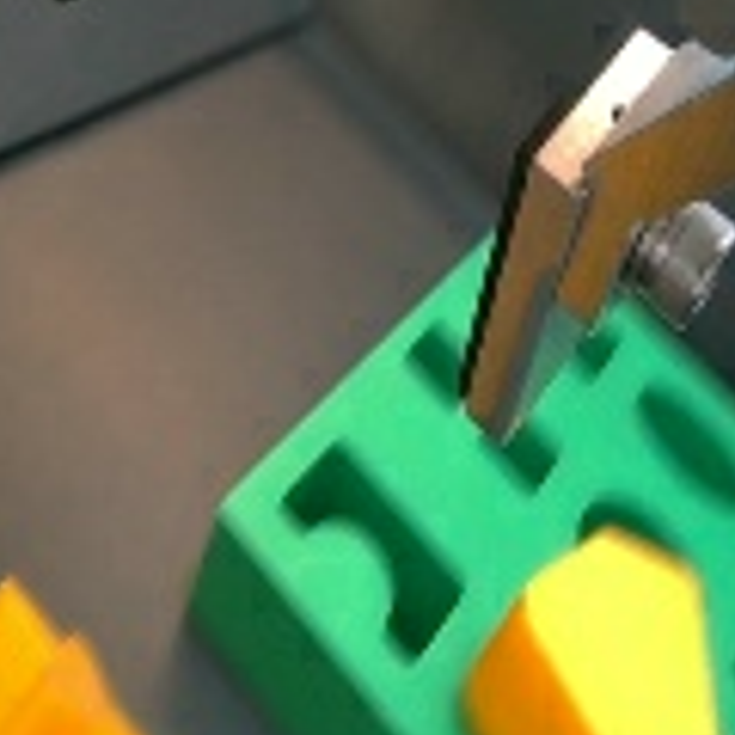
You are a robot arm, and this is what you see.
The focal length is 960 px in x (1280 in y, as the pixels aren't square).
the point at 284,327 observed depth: 45.3 cm
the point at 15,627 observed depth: 19.9 cm
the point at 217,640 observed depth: 35.3 cm
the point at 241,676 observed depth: 35.2 cm
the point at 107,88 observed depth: 48.0 cm
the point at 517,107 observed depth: 54.9 cm
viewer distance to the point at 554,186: 11.0 cm
